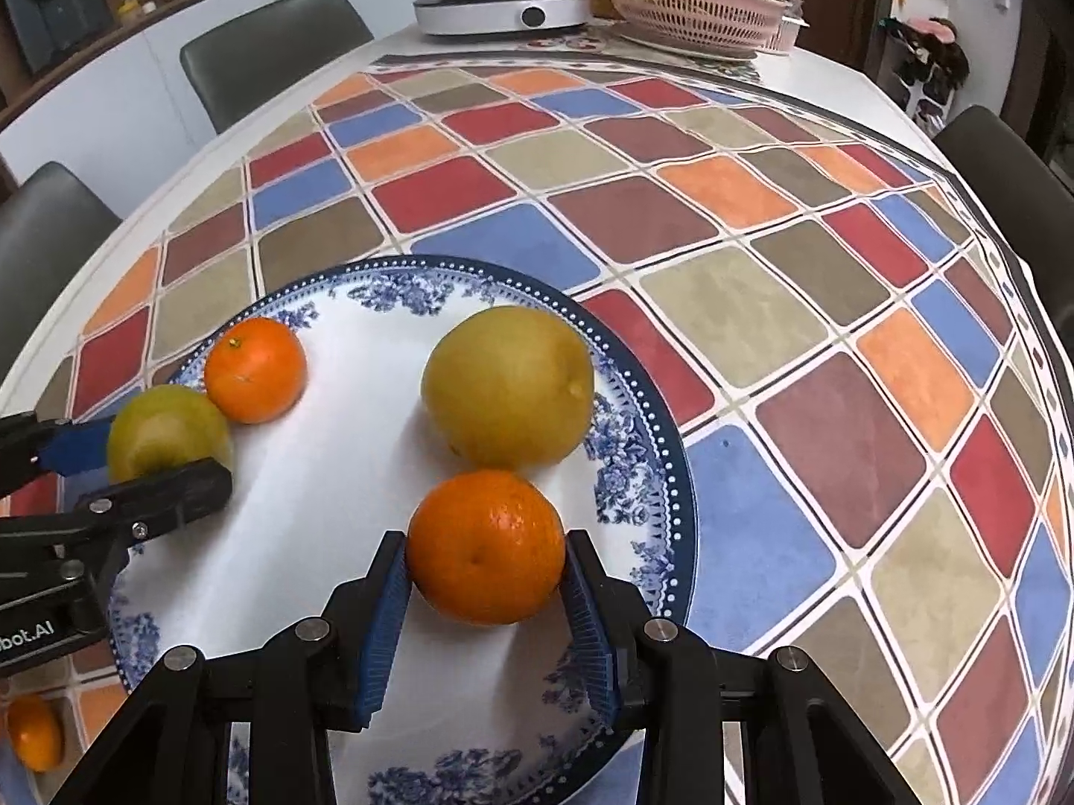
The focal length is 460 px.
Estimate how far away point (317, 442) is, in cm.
15.7
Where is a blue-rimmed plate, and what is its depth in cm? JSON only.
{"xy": [484, 735], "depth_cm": 10.0}
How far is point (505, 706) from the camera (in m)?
0.10
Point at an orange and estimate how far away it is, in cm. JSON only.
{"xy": [484, 537], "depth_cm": 9.8}
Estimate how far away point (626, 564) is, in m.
0.12
